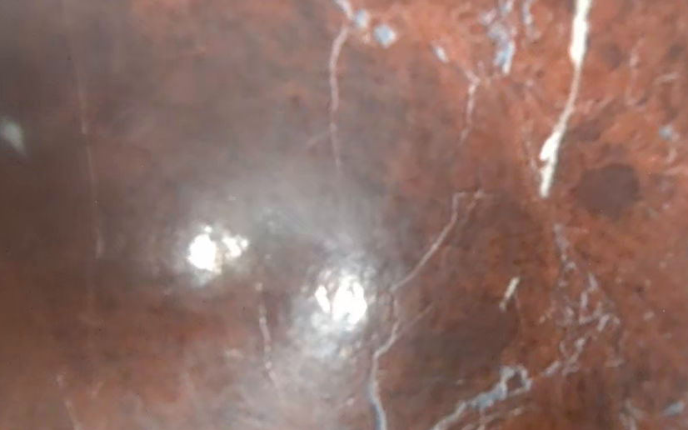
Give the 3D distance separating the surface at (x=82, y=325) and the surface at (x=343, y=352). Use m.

They're about 0.040 m apart.

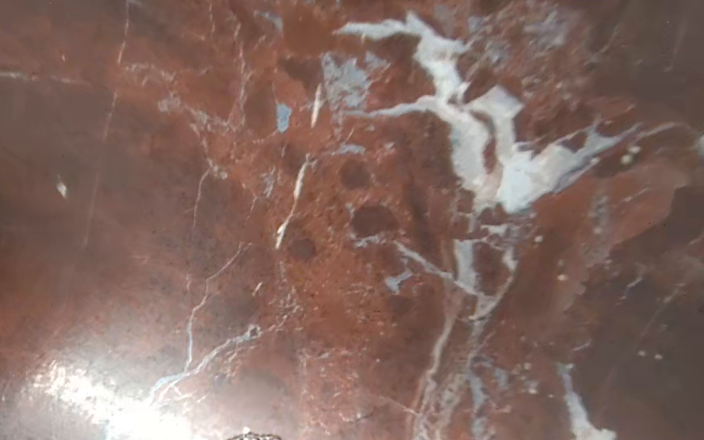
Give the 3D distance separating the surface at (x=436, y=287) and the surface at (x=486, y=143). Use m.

They're about 0.048 m apart.

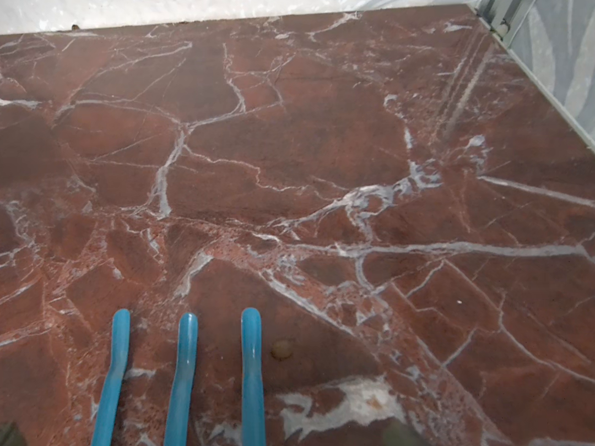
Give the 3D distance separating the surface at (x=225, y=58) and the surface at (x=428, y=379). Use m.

They're about 0.269 m apart.

